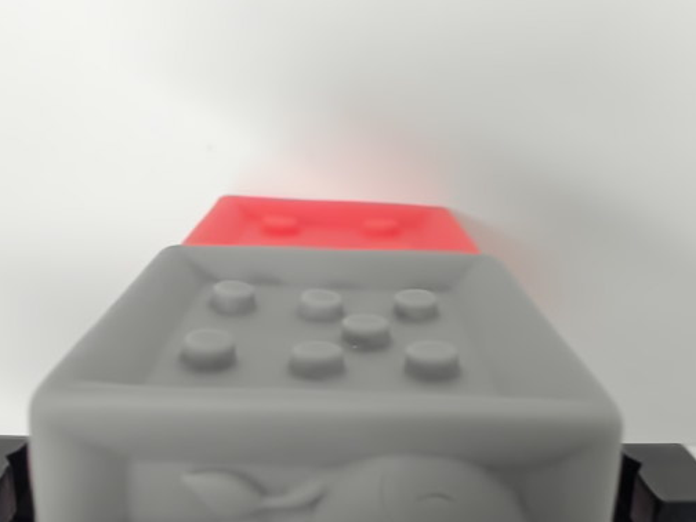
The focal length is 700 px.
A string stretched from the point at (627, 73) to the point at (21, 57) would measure 135 mm.
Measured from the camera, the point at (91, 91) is 158 mm away.
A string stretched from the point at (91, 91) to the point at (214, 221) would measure 46 mm.
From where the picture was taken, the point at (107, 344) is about 74 mm away.
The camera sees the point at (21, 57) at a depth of 156 mm.
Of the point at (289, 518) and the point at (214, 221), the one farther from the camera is the point at (214, 221).
